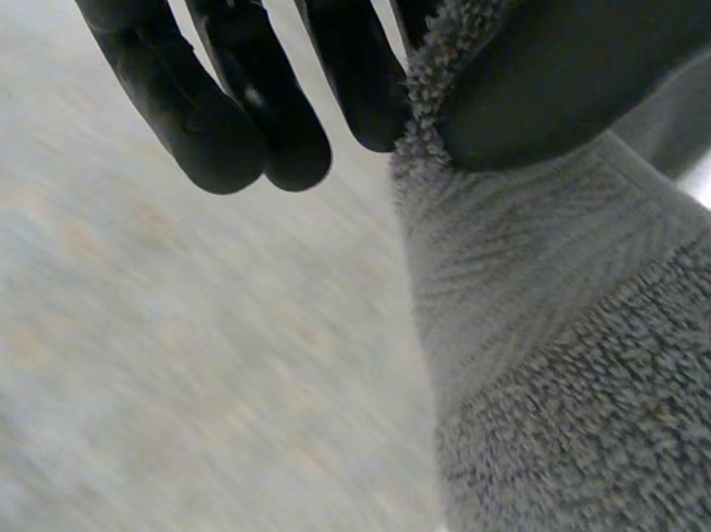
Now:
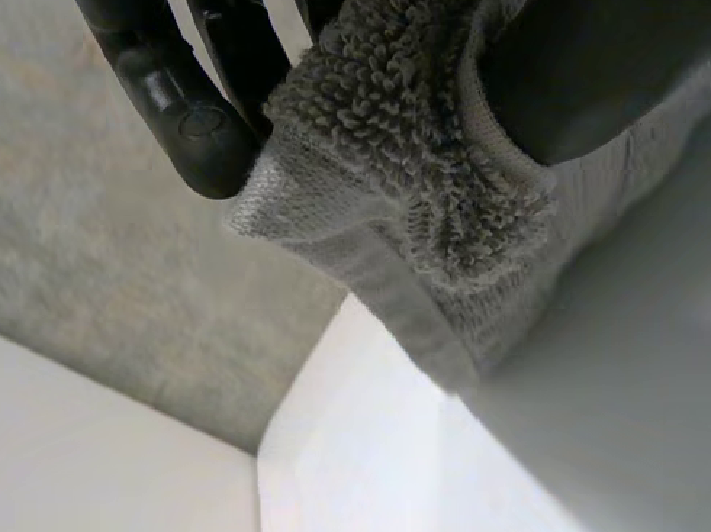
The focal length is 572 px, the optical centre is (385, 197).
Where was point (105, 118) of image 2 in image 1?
[157, 302]
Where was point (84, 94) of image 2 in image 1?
[140, 271]
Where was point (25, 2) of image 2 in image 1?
[101, 156]
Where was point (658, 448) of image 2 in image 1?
out of view
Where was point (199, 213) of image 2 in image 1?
[244, 440]
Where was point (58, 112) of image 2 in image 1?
[103, 288]
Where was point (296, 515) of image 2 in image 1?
out of view
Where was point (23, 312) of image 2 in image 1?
out of view
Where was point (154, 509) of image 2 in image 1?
out of view
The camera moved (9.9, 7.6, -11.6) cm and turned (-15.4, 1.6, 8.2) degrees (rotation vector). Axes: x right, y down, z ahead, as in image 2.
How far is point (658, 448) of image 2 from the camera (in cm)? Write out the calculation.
In image 1: out of view, so can't triangulate
Estimated depth ≈ 22.6 cm
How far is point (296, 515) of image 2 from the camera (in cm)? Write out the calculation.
In image 1: out of view, so can't triangulate
Estimated depth ≈ 49.6 cm
